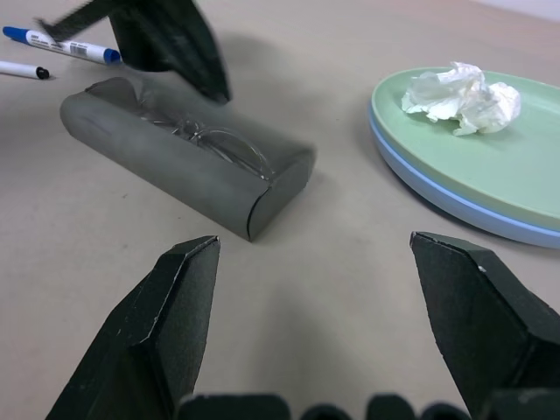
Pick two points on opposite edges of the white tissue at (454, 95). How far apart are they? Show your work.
Physical size ≈ 6.9 cm
Edge pixels: (414, 77), (510, 121)
Size in the image = √((510 - 414)² + (121 - 77)²) = 106 px
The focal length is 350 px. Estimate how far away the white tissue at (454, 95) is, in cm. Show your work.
Depth = focal length × physical size / size in the image = 350 × 6.9 / 106 = 22.8 cm
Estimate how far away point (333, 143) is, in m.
0.239
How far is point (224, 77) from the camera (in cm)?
21.1
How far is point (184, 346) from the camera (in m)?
0.073
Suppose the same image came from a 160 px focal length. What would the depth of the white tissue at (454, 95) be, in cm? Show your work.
Depth = focal length × physical size / size in the image = 160 × 6.9 / 106 = 10.4 cm
